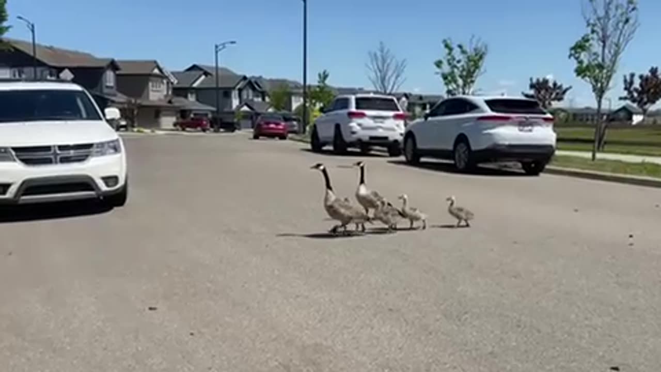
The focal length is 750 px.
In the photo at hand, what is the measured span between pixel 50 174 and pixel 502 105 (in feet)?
32.1

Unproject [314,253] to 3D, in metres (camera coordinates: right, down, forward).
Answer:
(-0.15, 0.63, 6.93)

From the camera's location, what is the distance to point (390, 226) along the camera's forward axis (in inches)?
318

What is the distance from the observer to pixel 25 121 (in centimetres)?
950

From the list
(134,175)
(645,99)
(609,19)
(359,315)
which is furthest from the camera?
(645,99)

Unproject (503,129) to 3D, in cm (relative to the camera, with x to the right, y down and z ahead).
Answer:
(348, -113, 1509)

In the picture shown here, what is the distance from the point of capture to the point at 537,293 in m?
5.52

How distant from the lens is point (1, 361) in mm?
4148

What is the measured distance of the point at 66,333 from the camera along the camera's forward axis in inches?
182

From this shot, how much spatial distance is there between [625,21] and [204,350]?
57.4 ft

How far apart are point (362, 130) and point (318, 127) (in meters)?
3.16

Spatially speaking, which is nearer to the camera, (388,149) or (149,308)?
(149,308)

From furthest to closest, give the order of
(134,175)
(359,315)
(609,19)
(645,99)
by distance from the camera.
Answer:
(645,99)
(609,19)
(134,175)
(359,315)

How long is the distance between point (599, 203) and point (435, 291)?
617cm

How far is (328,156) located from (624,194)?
35.4 ft

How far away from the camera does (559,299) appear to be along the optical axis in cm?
536

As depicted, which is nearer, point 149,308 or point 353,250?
point 149,308

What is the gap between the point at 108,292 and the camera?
18.2 feet

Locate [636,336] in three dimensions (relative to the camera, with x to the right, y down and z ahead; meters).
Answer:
(1.85, 0.91, 4.53)

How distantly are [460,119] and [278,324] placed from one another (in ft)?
39.2

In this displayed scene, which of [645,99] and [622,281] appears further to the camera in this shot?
[645,99]

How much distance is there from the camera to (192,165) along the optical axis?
18109mm

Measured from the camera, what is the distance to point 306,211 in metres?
9.68
